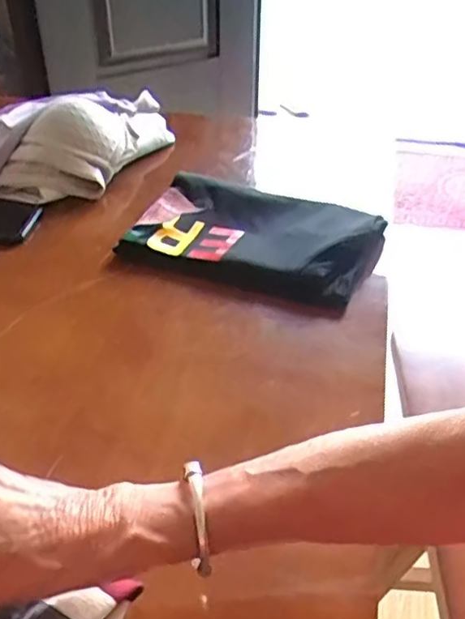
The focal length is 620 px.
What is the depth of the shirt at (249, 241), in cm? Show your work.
Edges: (145, 211), (374, 267)
Actual size ~ 24.6 cm
Size in the image = sqrt((374 - 145)**2 + (267 - 211)**2) = 236 px
Distance = focal length * actual size / size in the image = 620 * 24.6 / 236 = 64.6 cm
